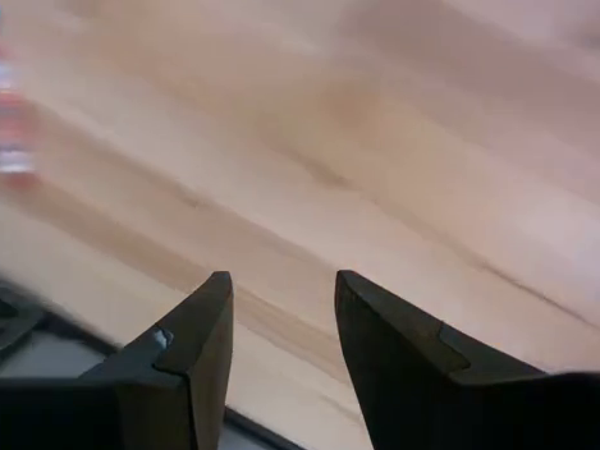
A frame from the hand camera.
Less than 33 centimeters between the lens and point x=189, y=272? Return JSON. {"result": true}
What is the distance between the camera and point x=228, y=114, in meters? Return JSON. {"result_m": 0.210}
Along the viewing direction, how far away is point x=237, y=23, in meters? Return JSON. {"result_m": 0.192}
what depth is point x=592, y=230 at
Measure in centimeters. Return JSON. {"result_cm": 20.7}
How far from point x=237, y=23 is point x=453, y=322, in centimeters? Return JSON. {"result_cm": 19.1}
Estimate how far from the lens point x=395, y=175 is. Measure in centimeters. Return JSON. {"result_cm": 21.0}
